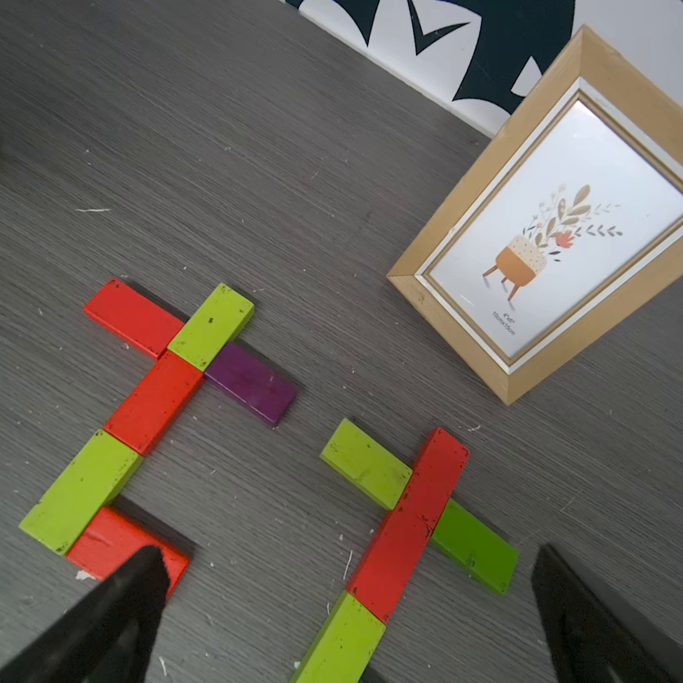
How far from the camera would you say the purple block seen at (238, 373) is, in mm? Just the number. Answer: 263
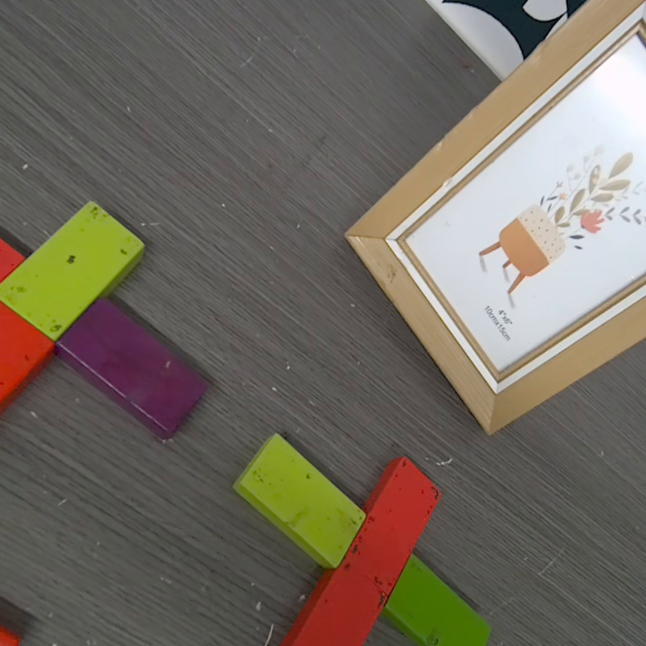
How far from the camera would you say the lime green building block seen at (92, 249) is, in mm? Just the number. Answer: 239
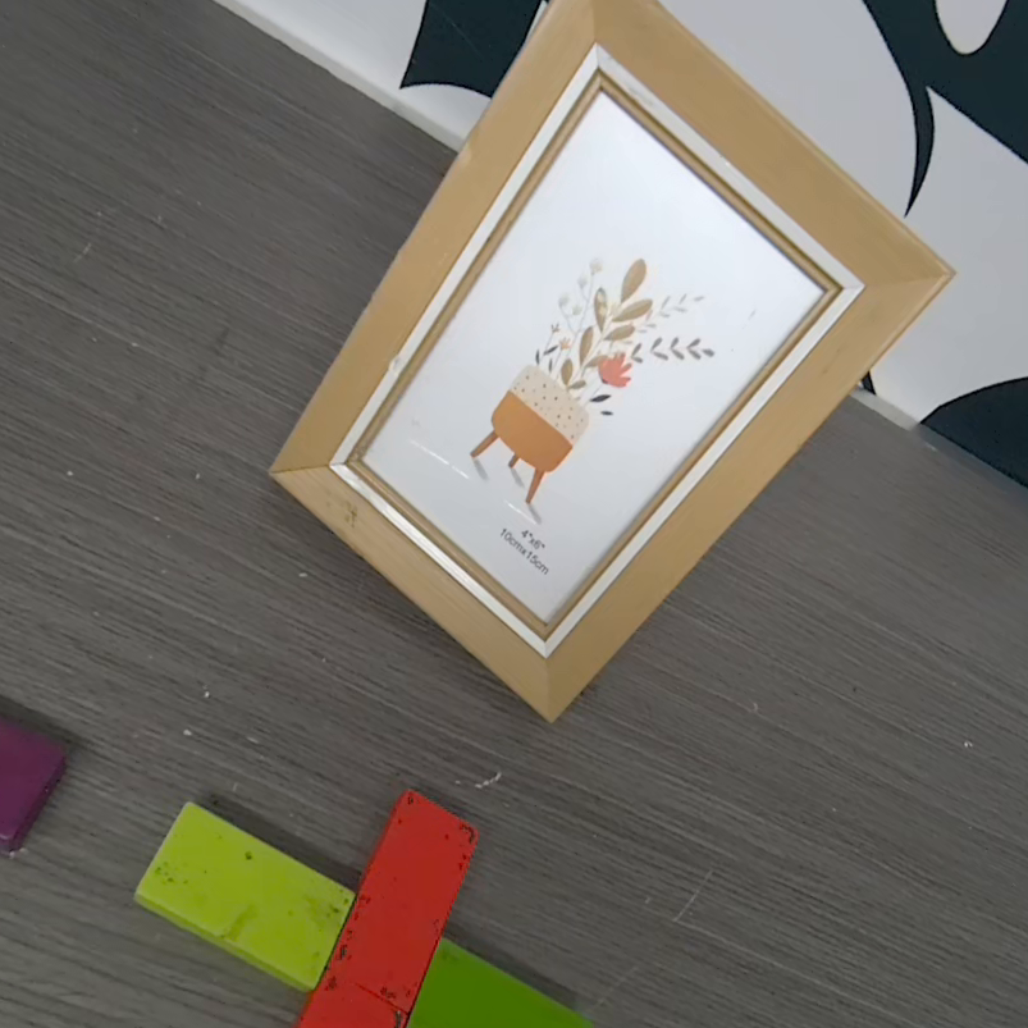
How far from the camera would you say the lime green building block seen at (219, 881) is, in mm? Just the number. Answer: 258
